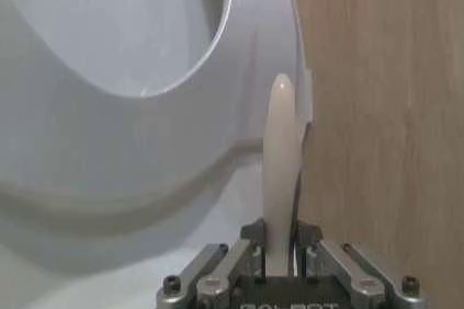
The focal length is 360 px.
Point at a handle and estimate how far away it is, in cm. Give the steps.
Position in the image: (281, 145)
Endpoints: (262, 174), (300, 175)
Size in pixels = sqrt((300 - 262)^2 + (175 - 174)^2) = 38 px
Physical size ≈ 1.9 cm
Depth = focal length * physical size / size in pixels = 360 * 1.9 / 38 = 18.0 cm
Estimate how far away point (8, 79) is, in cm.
21.0
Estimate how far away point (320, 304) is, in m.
0.119
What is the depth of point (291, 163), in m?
0.182
